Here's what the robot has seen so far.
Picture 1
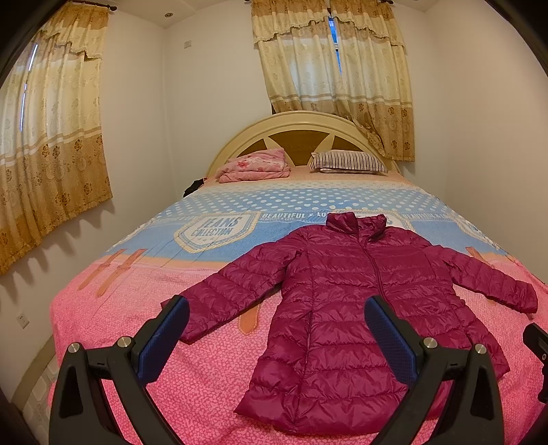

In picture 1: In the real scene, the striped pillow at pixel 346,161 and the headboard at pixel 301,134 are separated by 53.7 cm, point to point.
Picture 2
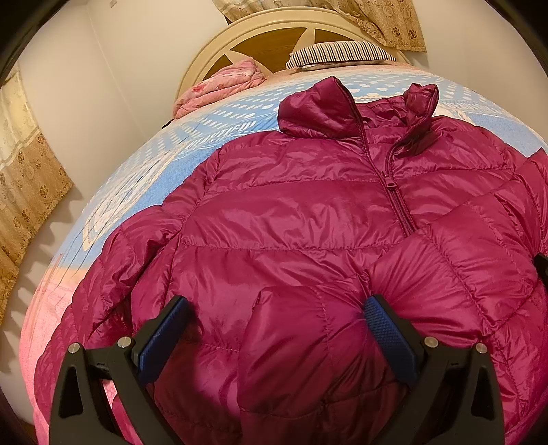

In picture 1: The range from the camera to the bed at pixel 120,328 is 33.9 cm.
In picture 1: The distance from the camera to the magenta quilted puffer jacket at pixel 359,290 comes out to 38.9 cm.
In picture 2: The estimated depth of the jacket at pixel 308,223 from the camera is 12.9 cm.
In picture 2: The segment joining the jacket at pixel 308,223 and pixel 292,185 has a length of 4.5 cm.
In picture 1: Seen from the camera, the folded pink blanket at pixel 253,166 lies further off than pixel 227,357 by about 126.9 cm.
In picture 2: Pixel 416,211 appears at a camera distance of 11.7 cm.
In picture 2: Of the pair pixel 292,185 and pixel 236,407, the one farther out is pixel 292,185.
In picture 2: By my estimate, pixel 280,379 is 7.3 cm from the camera.
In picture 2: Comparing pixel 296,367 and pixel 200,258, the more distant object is pixel 200,258.
